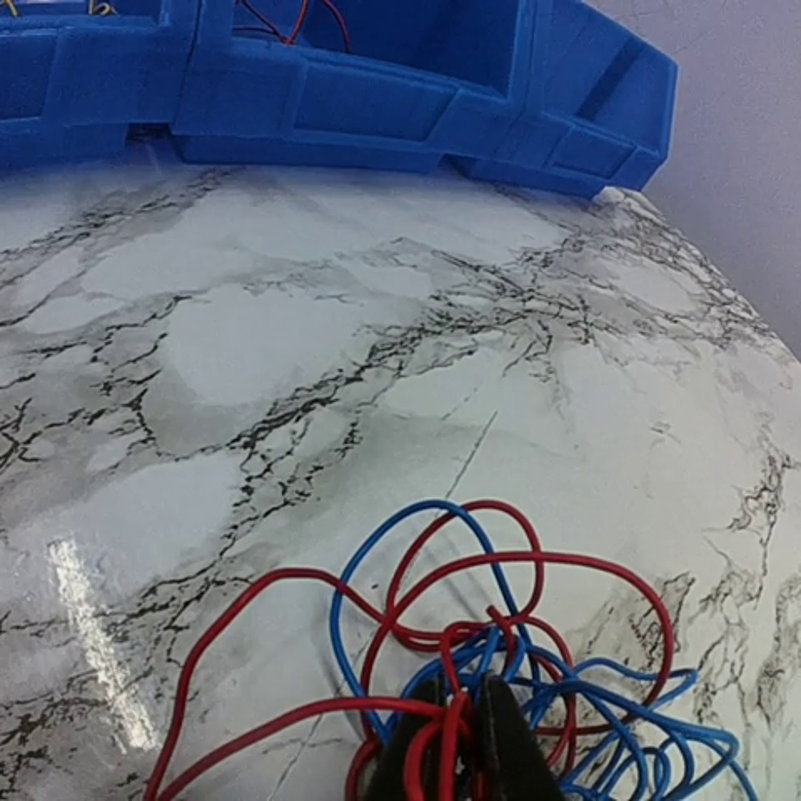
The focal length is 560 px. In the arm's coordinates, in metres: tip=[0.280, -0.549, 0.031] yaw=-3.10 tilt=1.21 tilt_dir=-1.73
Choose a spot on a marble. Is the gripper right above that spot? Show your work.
Marble: pixel (189, 374)
Where the gripper would land: (463, 704)
Gap right in the picture ≈ -0.067 m
Gap up in the picture ≈ 0.074 m
Picture right, in the arm's axes = (cos(yaw), sin(yaw)) = (cos(-3.10), sin(-3.10)) = (-0.999, -0.042)
Picture up, in the arm's axes = (-sin(yaw), cos(yaw)) = (0.042, -0.999)
Move = gap right * picture right + gap up * picture up = -0.067 * (-0.999, -0.042) + 0.074 * (0.042, -0.999) = (0.070, -0.071) m
Target = tip + move = (0.280, -0.549) + (0.070, -0.071) = (0.350, -0.620) m
Length of the move = sqrt(0.070^2 + (-0.071)^2) = 0.100 m
Lined up (within 0.02 m)? 0.100 >= 0.02, so no
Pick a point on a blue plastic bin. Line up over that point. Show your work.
Blue plastic bin: pixel (431, 84)
Where the gripper would land: (463, 704)
Gap right in the picture ≈ -0.029 m
Gap up in the picture ≈ 0.209 m
Picture right, in the arm's axes = (cos(yaw), sin(yaw)) = (cos(-3.10), sin(-3.10)) = (-0.999, -0.042)
Picture up, in the arm's axes = (-sin(yaw), cos(yaw)) = (0.042, -0.999)
Move = gap right * picture right + gap up * picture up = -0.029 * (-0.999, -0.042) + 0.209 * (0.042, -0.999) = (0.038, -0.208) m
Target = tip + move = (0.280, -0.549) + (0.038, -0.208) = (0.318, -0.757) m
Length of the move = sqrt(0.038^2 + (-0.208)^2) = 0.211 m
Lined up already (within 0.02 m)? 0.211 >= 0.02, so no
